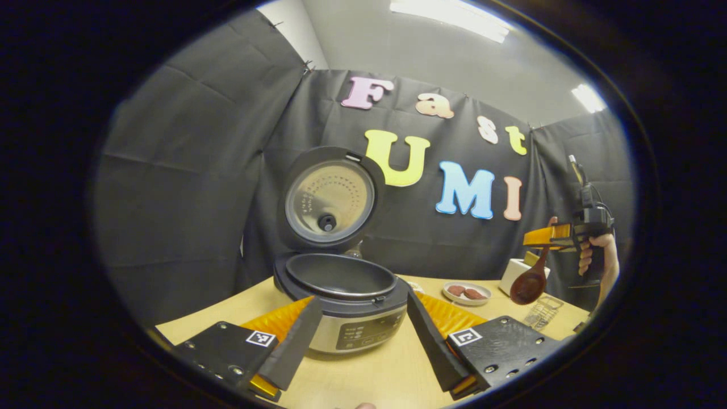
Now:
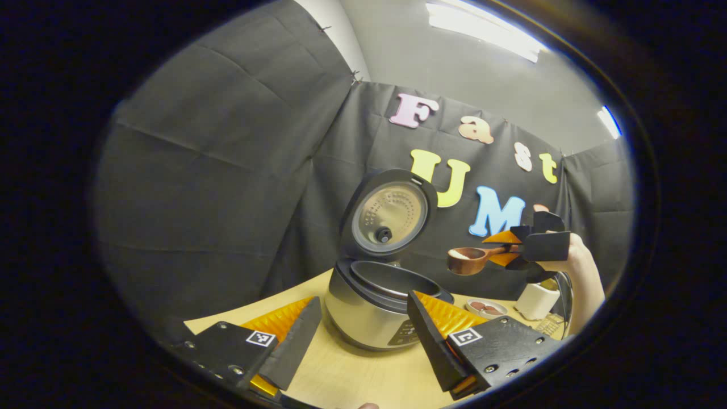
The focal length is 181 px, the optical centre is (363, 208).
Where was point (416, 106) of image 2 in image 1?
[369, 88]
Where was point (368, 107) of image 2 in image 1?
[319, 94]
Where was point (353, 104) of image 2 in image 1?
[304, 93]
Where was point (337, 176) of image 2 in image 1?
[289, 167]
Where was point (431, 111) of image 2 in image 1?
[386, 91]
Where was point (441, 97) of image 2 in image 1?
[396, 77]
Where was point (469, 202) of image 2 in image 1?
[432, 179]
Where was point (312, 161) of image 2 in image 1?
[263, 155]
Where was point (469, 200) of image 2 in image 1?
[433, 177]
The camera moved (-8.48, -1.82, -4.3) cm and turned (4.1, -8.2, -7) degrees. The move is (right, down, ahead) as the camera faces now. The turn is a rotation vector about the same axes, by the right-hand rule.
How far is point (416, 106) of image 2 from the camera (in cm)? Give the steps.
Match in image 1: (369, 88)
Lens distortion: too large to triangulate
Depth ≈ 105.0 cm
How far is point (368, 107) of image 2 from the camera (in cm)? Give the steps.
Match in image 1: (319, 94)
Lens distortion: too large to triangulate
Depth ≈ 105.8 cm
